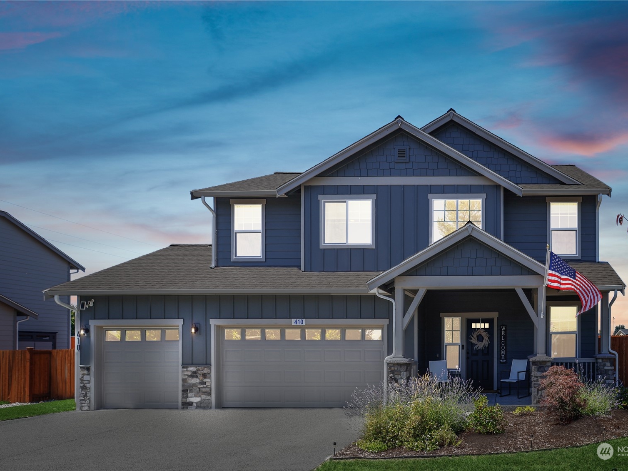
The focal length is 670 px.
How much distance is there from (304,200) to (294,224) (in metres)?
0.83

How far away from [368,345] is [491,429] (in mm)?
5948

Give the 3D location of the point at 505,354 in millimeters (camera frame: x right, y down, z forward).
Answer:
(4956, 3085, 17214)

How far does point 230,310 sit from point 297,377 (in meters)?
2.35

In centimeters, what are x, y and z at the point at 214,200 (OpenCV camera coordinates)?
(-269, -95, 1810)

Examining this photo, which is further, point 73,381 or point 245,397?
point 73,381

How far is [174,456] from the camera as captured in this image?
34.9 feet

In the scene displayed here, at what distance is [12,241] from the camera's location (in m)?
27.8

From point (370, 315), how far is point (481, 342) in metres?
3.32

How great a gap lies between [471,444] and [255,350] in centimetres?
754

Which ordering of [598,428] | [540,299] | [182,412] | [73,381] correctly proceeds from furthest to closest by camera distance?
1. [73,381]
2. [182,412]
3. [540,299]
4. [598,428]

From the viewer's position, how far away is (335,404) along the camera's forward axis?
53.8 ft

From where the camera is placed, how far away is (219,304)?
16.7 m

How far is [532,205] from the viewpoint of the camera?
17591 mm

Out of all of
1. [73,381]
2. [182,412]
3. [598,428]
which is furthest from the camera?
[73,381]

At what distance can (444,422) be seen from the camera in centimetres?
1077

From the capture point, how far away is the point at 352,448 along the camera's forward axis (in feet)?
34.3

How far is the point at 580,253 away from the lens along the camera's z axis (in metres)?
17.3

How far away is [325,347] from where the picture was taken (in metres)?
16.5

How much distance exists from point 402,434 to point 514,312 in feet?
26.2

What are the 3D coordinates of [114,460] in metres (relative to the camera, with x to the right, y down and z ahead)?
(-3.12, 3.52, 10.48)

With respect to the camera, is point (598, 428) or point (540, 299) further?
point (540, 299)

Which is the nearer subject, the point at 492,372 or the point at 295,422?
the point at 295,422
